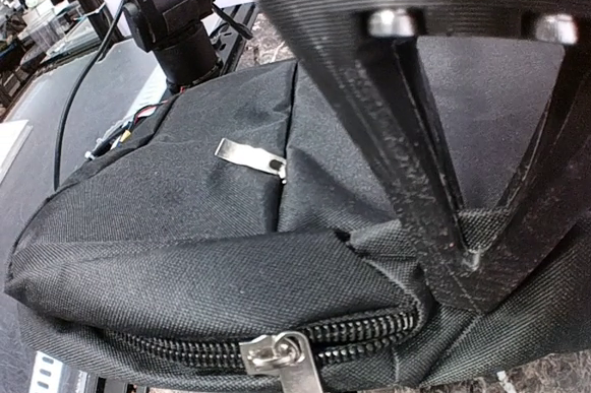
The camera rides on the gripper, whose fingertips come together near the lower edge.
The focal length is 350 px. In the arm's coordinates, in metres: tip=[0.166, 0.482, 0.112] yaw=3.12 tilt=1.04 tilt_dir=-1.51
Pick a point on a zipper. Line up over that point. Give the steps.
Zipper: pixel (336, 340)
Going straight down, the gripper lands at: (317, 389)
Offset right in the picture ≈ 0.009 m
Offset up in the picture ≈ 0.008 m
Picture right, in the arm's axes = (cos(yaw), sin(yaw)) = (cos(3.12), sin(3.12)) = (-1.000, 0.022)
Picture up, in the arm's axes = (-sin(yaw), cos(yaw)) = (-0.022, -1.000)
Move = offset right × picture right + offset up × picture up = 0.009 × (-1.000, 0.022) + 0.008 × (-0.022, -1.000) = (-0.009, -0.008) m
New position = tip + move = (0.166, 0.482) + (-0.009, -0.008) = (0.157, 0.474) m
Length of the move = √((-0.009)² + (-0.008)²) = 0.012 m
Lined up before moving (within 0.02 m)? 0.012 < 0.02, so yes
